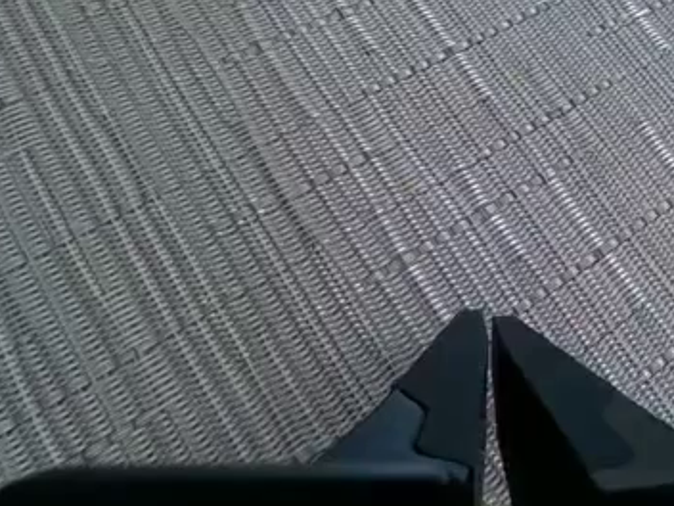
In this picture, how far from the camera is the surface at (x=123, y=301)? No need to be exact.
Looks like 12 cm.

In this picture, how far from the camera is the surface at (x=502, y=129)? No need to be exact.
Looks like 13 cm.

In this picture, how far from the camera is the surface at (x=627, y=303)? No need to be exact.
Looks like 12 cm.

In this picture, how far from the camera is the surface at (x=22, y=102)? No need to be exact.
Looks like 13 cm.

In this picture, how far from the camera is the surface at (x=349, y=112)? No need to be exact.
Looks like 13 cm.

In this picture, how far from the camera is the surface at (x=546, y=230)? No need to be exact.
Looks like 12 cm.

